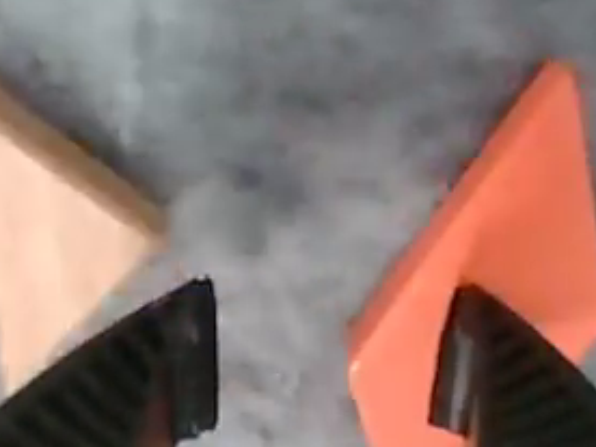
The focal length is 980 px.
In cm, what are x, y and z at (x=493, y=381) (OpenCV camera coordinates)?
(2.1, 1.7, 10.7)

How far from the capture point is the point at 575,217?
0.122 meters

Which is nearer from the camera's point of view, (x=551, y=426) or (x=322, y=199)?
(x=551, y=426)

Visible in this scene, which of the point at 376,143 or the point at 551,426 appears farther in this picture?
the point at 376,143

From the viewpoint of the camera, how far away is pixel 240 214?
0.416ft

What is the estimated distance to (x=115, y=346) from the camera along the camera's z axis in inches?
4.32

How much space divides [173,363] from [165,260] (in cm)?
2.3

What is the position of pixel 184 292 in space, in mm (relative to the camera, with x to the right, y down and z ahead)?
(-14, 8, 118)

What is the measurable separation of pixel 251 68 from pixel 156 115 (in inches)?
0.53

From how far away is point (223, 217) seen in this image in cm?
12.7

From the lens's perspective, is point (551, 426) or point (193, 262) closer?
point (551, 426)

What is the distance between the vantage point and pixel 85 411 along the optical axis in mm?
101

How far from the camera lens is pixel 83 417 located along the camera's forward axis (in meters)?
0.100

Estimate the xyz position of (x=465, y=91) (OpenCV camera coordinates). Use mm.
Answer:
(20, -16, 118)

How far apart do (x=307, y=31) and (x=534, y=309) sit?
0.047 meters

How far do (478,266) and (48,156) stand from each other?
0.055 meters

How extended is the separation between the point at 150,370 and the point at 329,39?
4.3cm

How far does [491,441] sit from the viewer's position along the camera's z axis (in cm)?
9.8

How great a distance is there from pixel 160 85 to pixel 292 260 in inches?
1.16

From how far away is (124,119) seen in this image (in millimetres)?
120

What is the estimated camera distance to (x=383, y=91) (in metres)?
0.118
